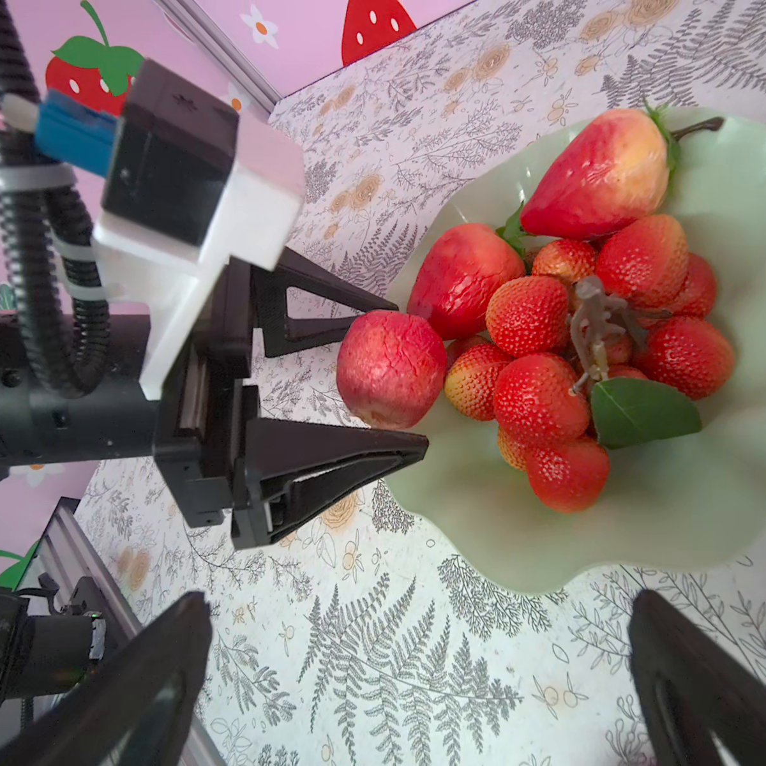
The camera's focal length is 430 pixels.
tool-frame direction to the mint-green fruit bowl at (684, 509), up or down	down
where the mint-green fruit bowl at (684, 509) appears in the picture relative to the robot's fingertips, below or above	above
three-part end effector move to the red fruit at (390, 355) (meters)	0.011 to the left, 0.006 up, 0.116 forward
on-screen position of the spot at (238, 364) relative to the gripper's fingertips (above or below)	above
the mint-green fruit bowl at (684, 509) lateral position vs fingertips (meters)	0.105 to the right
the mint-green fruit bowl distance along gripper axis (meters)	0.064
